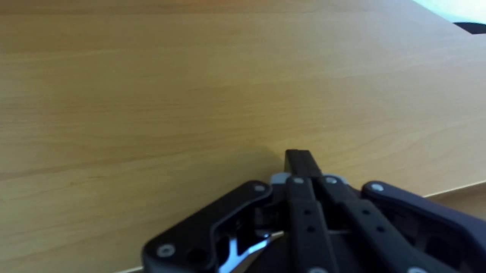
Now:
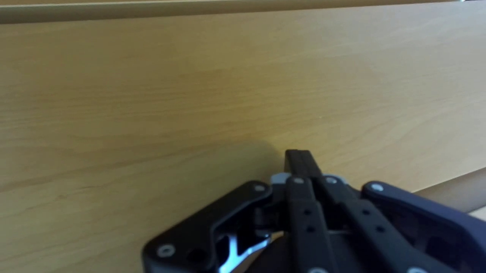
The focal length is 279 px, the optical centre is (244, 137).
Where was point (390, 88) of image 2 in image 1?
[385, 113]
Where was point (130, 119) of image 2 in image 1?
[144, 133]
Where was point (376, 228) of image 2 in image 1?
on the gripper
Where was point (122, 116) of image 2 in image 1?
[138, 130]
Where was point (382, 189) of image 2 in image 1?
on the gripper
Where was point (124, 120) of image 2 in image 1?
[139, 134]
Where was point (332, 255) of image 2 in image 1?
on the gripper
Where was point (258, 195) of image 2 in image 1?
on the gripper
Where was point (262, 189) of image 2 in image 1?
on the gripper
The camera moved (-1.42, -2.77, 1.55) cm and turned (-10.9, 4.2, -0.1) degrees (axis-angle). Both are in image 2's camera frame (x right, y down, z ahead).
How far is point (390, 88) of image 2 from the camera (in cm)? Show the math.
Same point in image 1: (385, 113)
Lens distortion: small
Corrected for the turn = (385, 113) rotated by (10.9, -4.2, 0.1) degrees = (365, 60)
Disparity in y = 60 − 88 = -28 px
Pixels from centre = 60 − 137 = -77 px
Depth = (focal length × move down − pixels from centre × move ahead) ÷ disparity = (279 × (-2.77) − (-77) × 1.55) ÷ (-28) = (-772.83 − (-119.35)) ÷ (-28) = -653.48 ÷ (-28) = 23.3 cm
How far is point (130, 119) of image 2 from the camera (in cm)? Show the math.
Same point in image 1: (144, 133)
Lens distortion: small
Corrected for the turn = (144, 133) rotated by (10.9, -4.2, 0.1) degrees = (118, 78)
Disparity in y = 78 − 119 = -41 px
Pixels from centre = 78 − 137 = -59 px
Depth = (focal length × move down − pixels from centre × move ahead) ÷ disparity = (279 × (-2.77) − (-59) × 1.55) ÷ (-41) = (-772.83 − (-91.45)) ÷ (-41) = -681.38 ÷ (-41) = 16.6 cm
